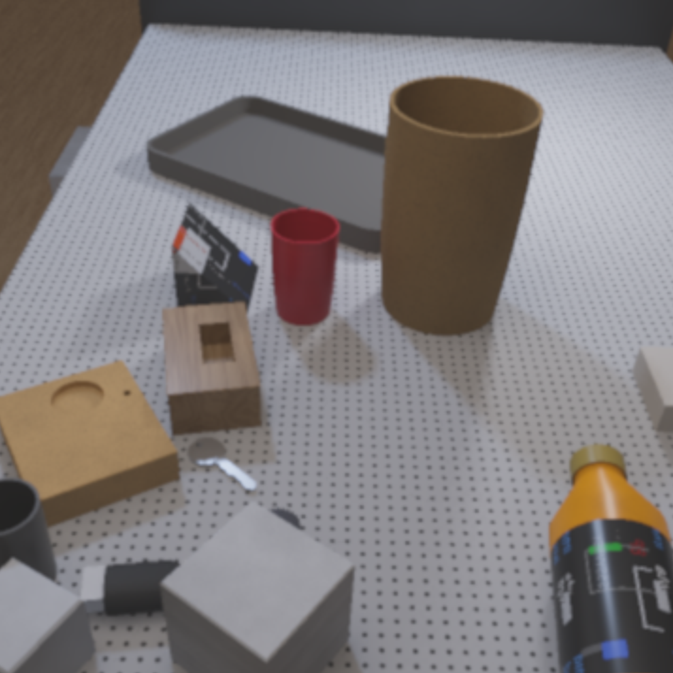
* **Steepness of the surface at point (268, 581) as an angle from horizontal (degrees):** 0
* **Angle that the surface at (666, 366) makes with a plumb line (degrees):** 90
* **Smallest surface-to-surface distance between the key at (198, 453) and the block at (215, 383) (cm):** 0.8
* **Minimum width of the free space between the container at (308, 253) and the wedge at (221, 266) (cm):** 1.9
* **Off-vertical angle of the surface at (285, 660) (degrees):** 0
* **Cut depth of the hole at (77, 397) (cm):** 0.5
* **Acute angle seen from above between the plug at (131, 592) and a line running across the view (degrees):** 8
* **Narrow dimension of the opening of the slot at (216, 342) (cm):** 2.0
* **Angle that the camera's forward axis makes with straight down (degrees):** 53
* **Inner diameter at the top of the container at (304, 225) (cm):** 4.5
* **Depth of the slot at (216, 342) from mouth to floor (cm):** 1.8
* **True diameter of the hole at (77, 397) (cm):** 3.1
